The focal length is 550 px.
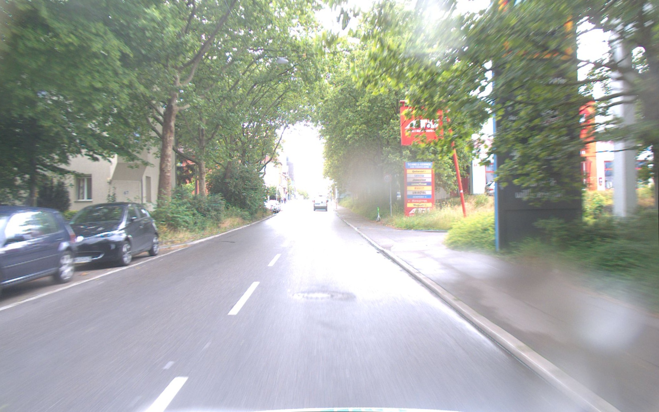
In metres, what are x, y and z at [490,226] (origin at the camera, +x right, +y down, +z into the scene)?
(4.68, 0.67, 16.63)

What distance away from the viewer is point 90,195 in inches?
1363

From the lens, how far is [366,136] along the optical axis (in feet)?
146

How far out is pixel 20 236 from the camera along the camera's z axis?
8.92 metres

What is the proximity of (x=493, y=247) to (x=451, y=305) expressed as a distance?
7150 millimetres

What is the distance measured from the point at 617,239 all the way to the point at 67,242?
10.1 meters

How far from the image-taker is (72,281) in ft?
36.2

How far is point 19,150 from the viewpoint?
20.6 m

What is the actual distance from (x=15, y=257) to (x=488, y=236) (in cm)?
1194

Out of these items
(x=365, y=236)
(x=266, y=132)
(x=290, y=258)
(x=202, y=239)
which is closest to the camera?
(x=290, y=258)

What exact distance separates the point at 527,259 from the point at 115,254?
31.9ft

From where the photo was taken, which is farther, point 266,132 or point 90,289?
point 266,132

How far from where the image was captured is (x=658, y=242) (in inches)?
361

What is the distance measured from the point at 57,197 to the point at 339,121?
24664 millimetres

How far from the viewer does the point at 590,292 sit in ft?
28.3

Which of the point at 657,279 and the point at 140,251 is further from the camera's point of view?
the point at 140,251

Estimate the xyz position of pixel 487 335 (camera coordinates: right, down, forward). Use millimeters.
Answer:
(1825, 1512, 6641)

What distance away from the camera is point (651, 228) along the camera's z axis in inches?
451

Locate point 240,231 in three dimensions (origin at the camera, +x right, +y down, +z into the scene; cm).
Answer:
(-498, 144, 2909)

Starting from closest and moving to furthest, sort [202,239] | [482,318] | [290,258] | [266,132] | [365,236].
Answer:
[482,318]
[290,258]
[202,239]
[365,236]
[266,132]

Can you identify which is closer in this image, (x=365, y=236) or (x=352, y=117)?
(x=365, y=236)

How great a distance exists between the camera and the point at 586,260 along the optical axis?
9821mm

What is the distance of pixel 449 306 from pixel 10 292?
7.70 m
